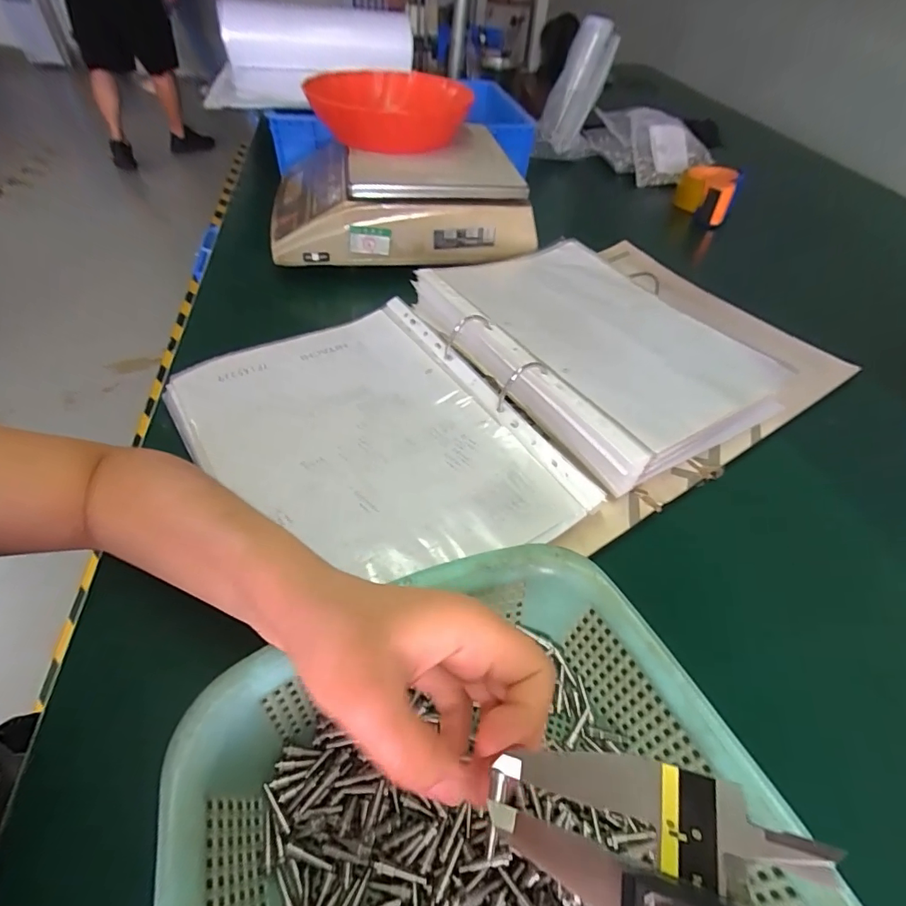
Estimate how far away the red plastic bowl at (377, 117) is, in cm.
56.7
